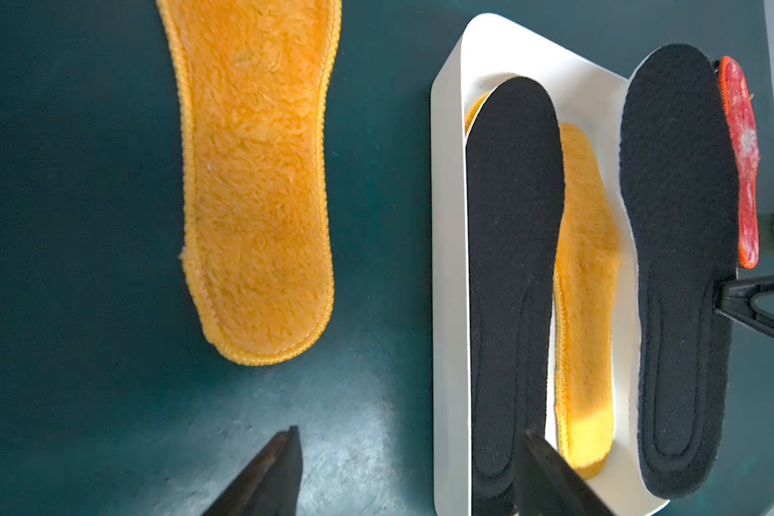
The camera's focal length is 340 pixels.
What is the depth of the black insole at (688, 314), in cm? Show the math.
Actual size ≈ 22.5 cm
Edge pixels: (669, 45), (700, 484)
Apparent size = √((700 − 669)² + (484 − 45)²) = 440 px
Depth = focal length × actual size ÷ apparent size = 340 × 22.5 ÷ 440 = 17.4 cm
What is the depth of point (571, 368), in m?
0.227
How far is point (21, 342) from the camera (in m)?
0.112
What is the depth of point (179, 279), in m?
0.134
